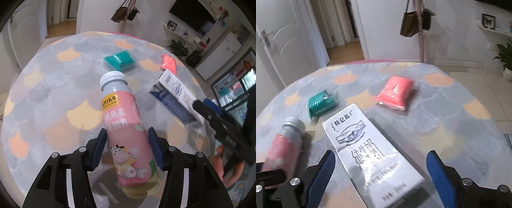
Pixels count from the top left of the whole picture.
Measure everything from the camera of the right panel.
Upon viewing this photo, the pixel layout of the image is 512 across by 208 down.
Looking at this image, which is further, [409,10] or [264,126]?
[409,10]

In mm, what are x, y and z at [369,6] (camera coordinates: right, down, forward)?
(-162, -1118, 1335)

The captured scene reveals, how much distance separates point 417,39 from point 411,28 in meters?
0.377

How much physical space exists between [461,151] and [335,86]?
26.7 cm

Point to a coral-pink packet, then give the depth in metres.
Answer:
[396, 93], 0.219 metres

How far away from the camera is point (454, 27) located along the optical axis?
1.334 meters

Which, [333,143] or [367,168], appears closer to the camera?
[367,168]

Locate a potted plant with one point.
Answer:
(510, 59)

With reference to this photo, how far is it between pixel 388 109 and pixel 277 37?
1619mm

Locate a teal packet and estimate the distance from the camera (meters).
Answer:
(322, 103), 0.235 meters

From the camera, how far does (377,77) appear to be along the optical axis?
0.293 meters

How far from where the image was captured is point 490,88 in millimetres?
1266

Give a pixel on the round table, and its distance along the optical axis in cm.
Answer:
(451,110), 19.9 cm

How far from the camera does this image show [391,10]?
1335 millimetres

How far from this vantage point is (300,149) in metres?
0.187

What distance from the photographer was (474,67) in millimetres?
1589

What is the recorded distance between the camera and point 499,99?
113.5 centimetres

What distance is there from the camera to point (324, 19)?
2587mm

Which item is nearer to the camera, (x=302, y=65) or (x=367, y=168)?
(x=367, y=168)

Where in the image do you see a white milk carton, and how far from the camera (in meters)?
(371, 161), 0.129 meters

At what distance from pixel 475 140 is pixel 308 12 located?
242.3 centimetres

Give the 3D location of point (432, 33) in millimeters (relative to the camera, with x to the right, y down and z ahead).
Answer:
(558, -834, 1466)
